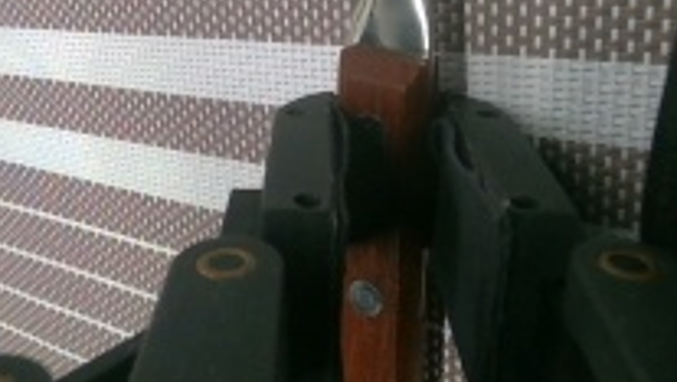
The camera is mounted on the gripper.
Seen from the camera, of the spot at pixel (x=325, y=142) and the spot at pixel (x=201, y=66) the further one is the spot at pixel (x=201, y=66).
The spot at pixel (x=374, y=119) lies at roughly 8.9 centimetres from the camera.
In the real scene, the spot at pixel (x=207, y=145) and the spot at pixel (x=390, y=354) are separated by 5.6 centimetres, point to point.
